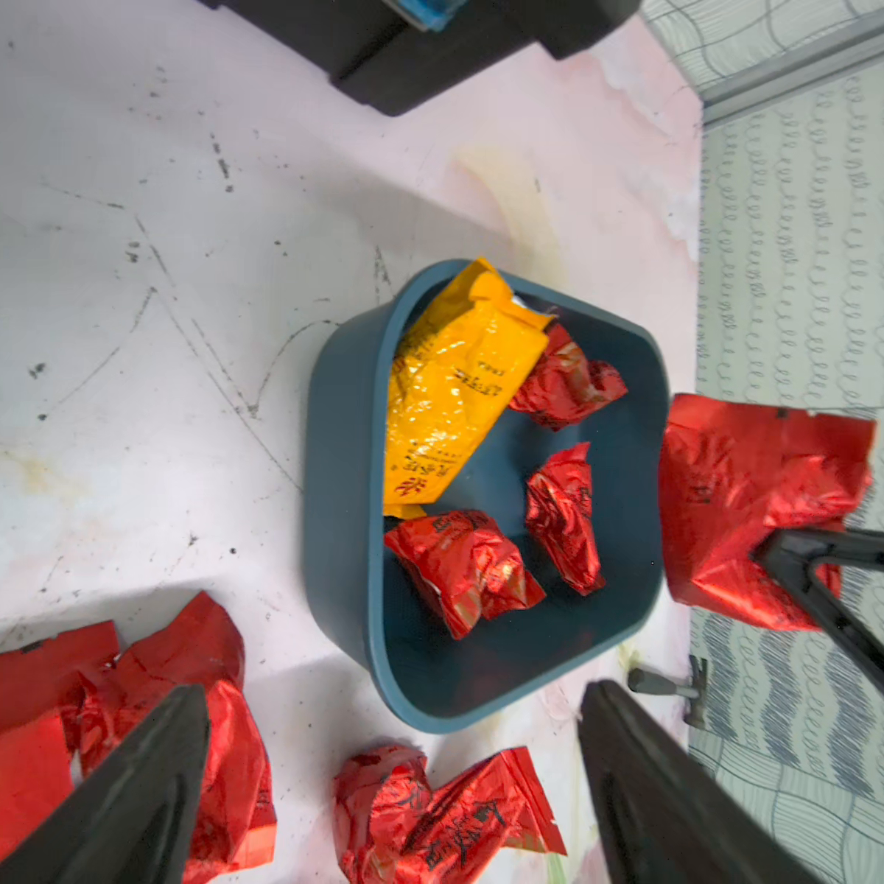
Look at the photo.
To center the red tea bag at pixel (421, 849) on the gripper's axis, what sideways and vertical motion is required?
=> 1.4 centimeters right, then 20.0 centimeters down
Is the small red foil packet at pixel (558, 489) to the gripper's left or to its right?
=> Right
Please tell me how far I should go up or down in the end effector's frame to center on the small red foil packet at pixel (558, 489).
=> 7.7 centimeters down
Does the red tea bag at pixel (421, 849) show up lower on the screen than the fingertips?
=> Yes
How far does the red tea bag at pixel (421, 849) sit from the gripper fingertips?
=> 21.3 centimeters
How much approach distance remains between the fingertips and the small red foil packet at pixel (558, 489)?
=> 19.0 centimeters
